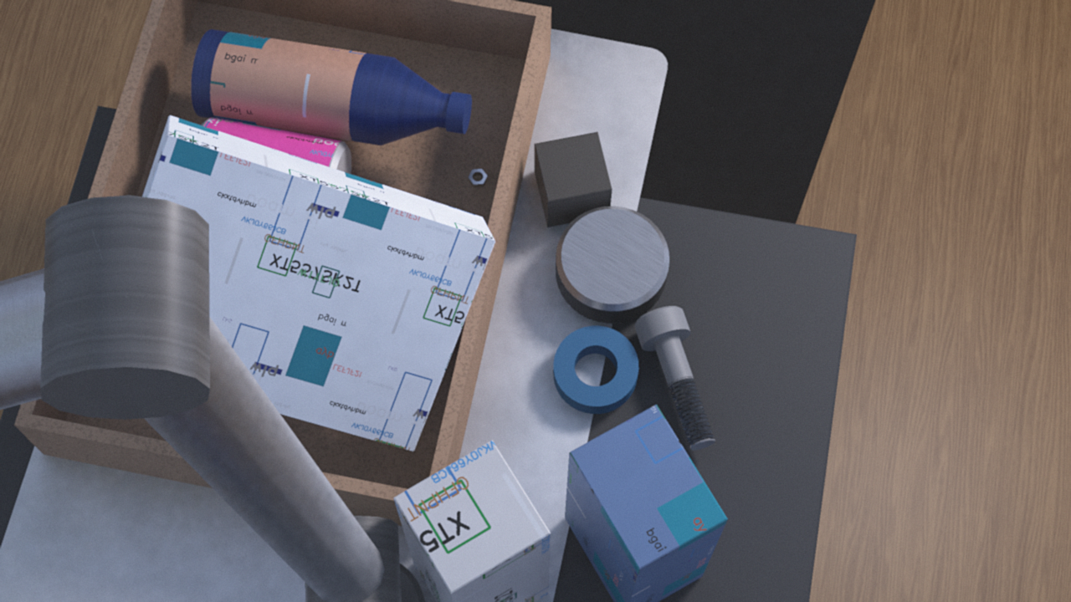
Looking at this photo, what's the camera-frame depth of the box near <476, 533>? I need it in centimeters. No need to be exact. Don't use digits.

One hundred four centimetres.

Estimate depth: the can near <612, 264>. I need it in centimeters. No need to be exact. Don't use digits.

One hundred twenty-seven centimetres.

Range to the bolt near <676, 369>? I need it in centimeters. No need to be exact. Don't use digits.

One hundred twenty-five centimetres.

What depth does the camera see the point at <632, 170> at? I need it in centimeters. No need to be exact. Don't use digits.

One hundred thirty-four centimetres.

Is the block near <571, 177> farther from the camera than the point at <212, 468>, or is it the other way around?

The block near <571, 177>.

